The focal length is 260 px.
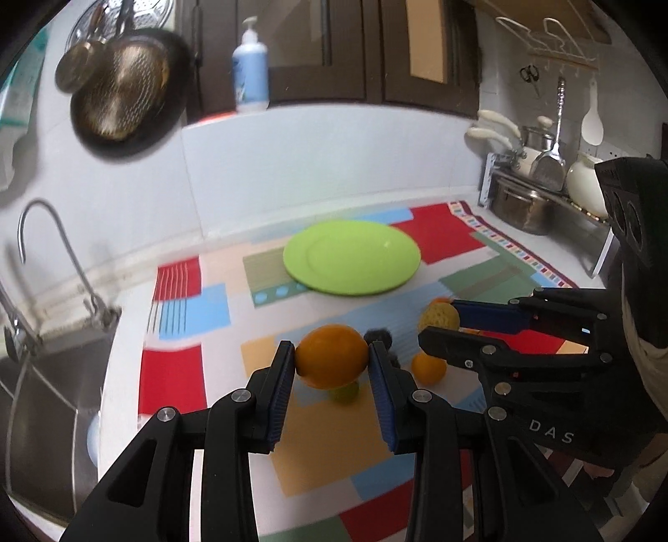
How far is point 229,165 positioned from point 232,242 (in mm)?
137

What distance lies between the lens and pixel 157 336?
0.906 feet

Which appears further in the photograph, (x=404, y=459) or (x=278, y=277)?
(x=278, y=277)

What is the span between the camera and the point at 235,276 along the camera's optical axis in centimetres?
39.1

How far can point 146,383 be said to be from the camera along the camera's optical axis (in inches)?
8.48

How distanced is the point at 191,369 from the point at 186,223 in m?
0.27

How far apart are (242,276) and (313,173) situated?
224mm

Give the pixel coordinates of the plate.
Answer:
(388,273)

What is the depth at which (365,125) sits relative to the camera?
0.42 m

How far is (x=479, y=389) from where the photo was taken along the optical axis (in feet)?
0.72

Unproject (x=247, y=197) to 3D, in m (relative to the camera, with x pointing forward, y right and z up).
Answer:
(0.417, -0.147, 0.150)

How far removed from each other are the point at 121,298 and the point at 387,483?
19.46 inches

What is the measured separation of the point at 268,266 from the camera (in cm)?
40.8

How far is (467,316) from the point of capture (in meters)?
0.14

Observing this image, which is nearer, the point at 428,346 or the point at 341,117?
the point at 428,346

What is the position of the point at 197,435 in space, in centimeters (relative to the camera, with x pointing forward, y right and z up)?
(6.1, -4.1, -4.7)

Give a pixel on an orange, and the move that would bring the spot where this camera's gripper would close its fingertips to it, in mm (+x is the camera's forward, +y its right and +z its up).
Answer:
(331, 355), offset (-23, 0, 4)

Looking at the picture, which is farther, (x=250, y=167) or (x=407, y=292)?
(x=250, y=167)

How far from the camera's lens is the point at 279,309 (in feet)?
1.08
